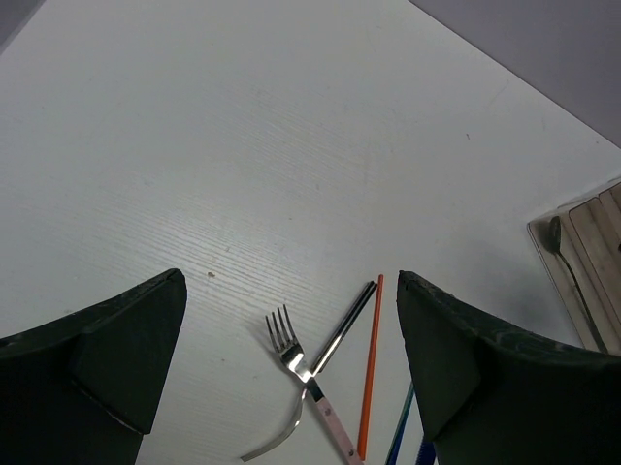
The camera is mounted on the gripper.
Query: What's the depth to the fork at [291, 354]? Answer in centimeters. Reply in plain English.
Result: Seen from the camera, the fork at [291, 354] lies at a depth of 36.4 centimeters.
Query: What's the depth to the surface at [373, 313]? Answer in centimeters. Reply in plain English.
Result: Seen from the camera, the surface at [373, 313] lies at a depth of 41.2 centimeters.
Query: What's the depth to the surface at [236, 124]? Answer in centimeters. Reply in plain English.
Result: Seen from the camera, the surface at [236, 124] lies at a depth of 40.8 centimeters.
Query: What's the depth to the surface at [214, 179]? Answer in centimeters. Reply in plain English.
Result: Seen from the camera, the surface at [214, 179] lies at a depth of 38.5 centimeters.
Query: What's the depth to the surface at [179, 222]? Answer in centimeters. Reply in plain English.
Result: Seen from the camera, the surface at [179, 222] lies at a depth of 36.1 centimeters.
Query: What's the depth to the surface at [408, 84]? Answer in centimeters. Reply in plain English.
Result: Seen from the camera, the surface at [408, 84] lies at a depth of 51.7 centimeters.
